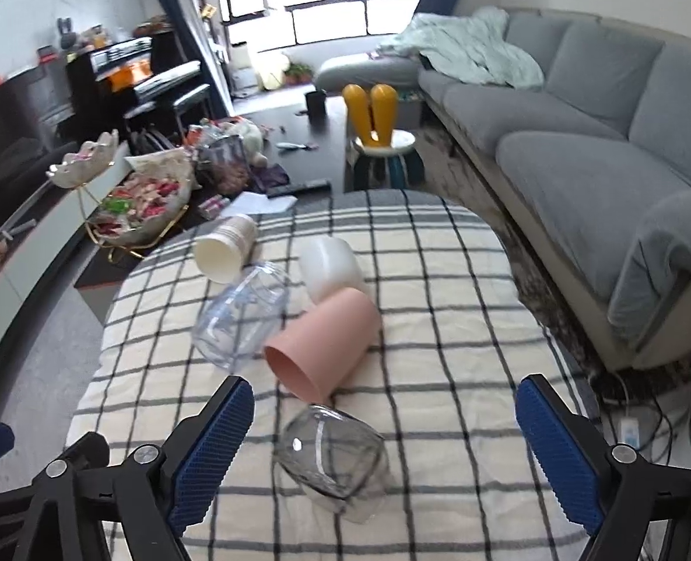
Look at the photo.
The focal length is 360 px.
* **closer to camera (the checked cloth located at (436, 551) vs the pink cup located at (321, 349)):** the checked cloth
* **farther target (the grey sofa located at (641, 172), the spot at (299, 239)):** the grey sofa located at (641, 172)
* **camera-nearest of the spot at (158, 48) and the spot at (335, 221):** the spot at (335, 221)
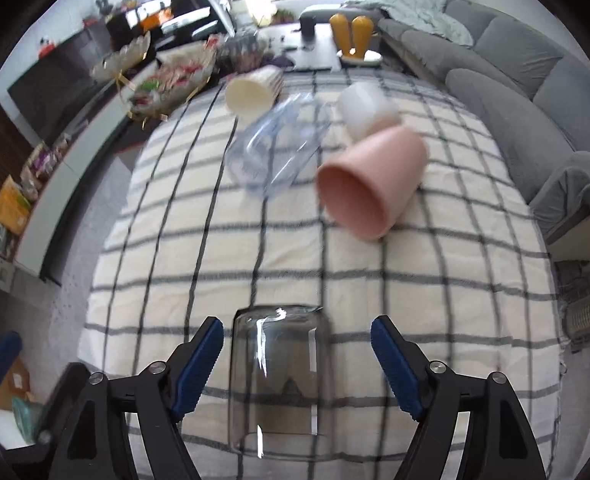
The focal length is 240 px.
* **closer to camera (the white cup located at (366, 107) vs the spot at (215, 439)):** the spot at (215, 439)
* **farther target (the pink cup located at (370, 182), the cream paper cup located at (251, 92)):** the cream paper cup
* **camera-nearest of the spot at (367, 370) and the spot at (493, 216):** the spot at (367, 370)
